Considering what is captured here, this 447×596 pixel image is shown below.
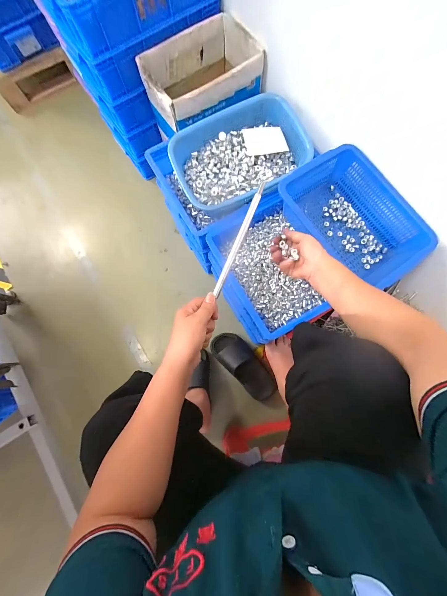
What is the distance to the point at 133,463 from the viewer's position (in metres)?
0.287

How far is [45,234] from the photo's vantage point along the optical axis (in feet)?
3.515

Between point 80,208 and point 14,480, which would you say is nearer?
point 14,480

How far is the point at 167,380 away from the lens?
1.091 feet

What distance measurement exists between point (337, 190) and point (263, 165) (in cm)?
20.7

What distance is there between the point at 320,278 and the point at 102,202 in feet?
4.197

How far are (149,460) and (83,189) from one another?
1.324 metres

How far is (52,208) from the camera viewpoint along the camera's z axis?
1.122 m

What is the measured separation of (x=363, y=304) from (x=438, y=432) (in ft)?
0.655

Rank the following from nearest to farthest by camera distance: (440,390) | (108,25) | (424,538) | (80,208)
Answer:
1. (424,538)
2. (440,390)
3. (108,25)
4. (80,208)

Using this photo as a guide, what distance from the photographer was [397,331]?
1.063ft

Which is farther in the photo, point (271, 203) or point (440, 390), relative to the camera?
point (271, 203)

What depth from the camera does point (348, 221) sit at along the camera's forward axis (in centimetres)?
61.4

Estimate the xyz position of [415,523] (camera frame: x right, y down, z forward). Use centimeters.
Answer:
(12.6, 14.8, 15.7)

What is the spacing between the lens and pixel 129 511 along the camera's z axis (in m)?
0.272

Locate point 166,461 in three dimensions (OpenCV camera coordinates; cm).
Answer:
(-7.6, 21.7, 31.7)

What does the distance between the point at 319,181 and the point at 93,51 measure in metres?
0.649

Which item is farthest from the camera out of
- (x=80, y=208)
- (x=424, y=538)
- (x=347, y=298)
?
(x=80, y=208)

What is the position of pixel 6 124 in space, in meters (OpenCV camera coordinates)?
(-0.968, -0.775, 1.067)

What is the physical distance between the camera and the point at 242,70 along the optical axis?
64.0 centimetres

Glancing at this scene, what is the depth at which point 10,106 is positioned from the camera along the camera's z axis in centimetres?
107.7

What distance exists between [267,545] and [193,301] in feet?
0.950
